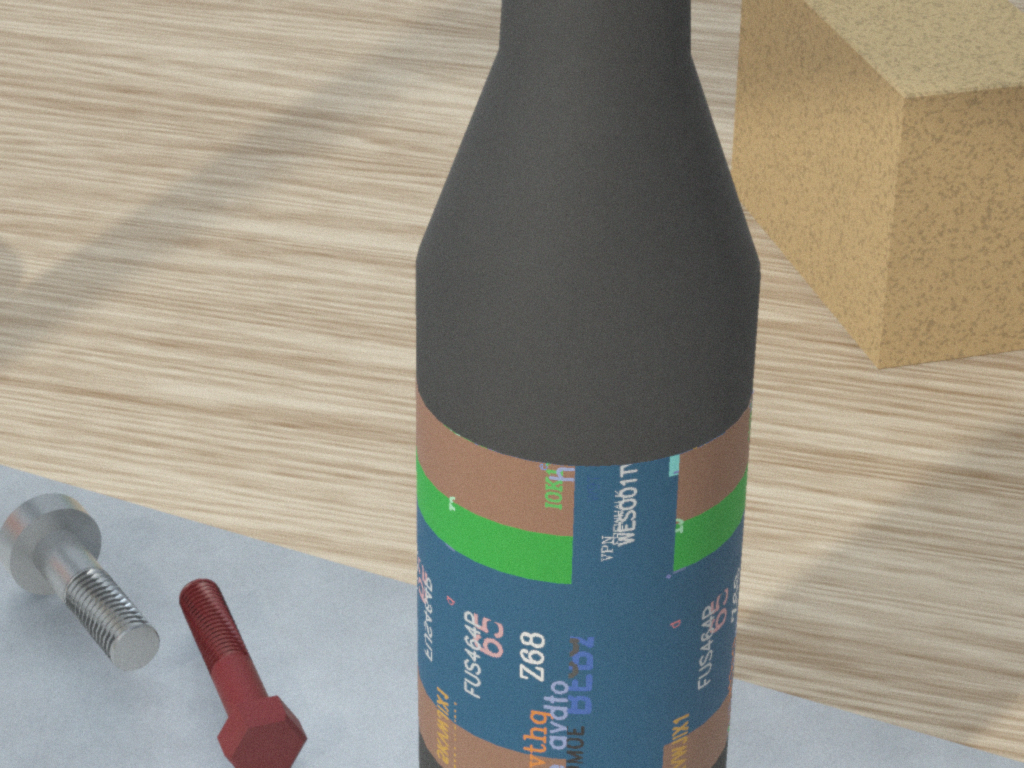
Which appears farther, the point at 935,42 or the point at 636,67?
the point at 935,42

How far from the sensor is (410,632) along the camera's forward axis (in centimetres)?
57.9

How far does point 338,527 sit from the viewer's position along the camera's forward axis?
0.63 meters

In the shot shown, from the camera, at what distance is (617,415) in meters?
0.42

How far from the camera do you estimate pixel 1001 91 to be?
2.202 feet

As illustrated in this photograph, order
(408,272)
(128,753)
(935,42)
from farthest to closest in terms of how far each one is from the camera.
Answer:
1. (408,272)
2. (935,42)
3. (128,753)

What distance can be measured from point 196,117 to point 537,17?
0.46 metres

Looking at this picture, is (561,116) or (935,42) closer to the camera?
(561,116)

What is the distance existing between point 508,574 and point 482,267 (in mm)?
57

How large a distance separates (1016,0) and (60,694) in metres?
0.53

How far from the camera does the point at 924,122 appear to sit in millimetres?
669

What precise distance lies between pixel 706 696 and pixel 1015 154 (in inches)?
10.60

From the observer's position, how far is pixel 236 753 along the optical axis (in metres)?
0.53

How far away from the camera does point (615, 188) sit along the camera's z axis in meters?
0.41

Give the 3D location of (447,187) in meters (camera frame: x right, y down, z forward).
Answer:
(-0.011, -0.033, 0.430)

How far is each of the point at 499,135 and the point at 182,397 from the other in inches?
11.44

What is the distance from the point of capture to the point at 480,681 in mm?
455

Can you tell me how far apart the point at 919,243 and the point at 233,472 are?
0.642 ft

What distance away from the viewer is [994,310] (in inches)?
27.81

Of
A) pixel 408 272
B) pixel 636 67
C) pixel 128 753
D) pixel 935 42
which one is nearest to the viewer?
pixel 636 67

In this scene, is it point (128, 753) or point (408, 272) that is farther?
point (408, 272)

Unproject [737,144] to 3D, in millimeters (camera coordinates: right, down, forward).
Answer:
(71, -75, 792)

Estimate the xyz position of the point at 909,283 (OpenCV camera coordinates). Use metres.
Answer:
(0.109, -0.028, 0.694)
